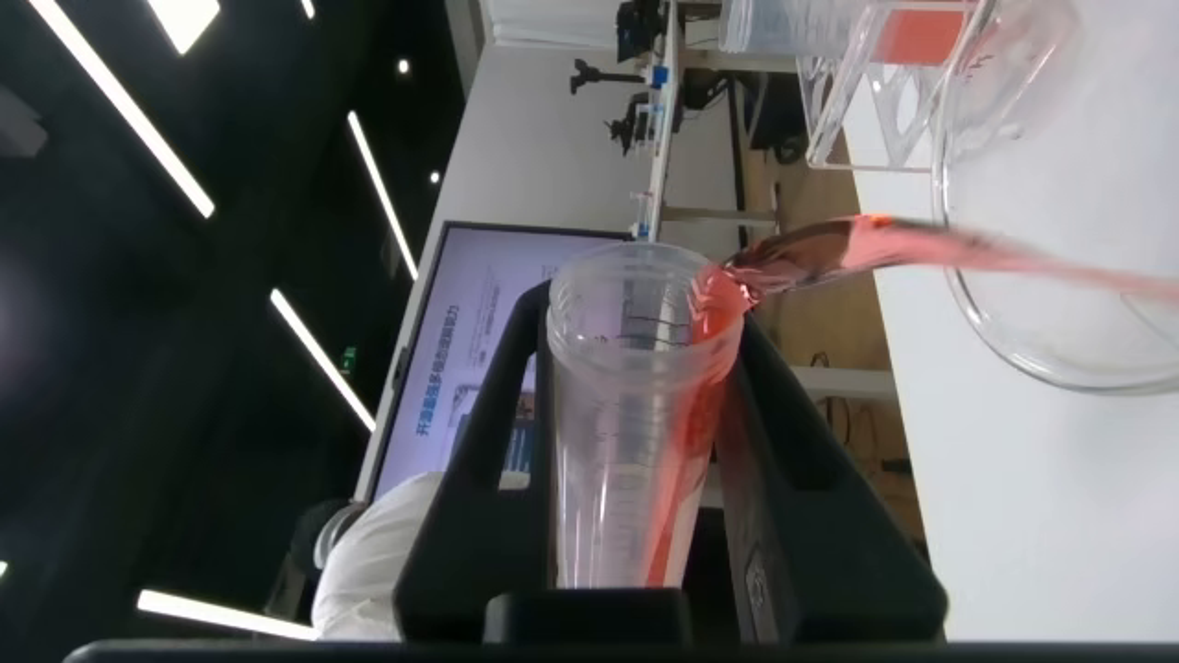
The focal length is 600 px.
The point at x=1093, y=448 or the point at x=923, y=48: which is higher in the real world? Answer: The point at x=923, y=48
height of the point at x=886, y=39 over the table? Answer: Roughly 0.057 m
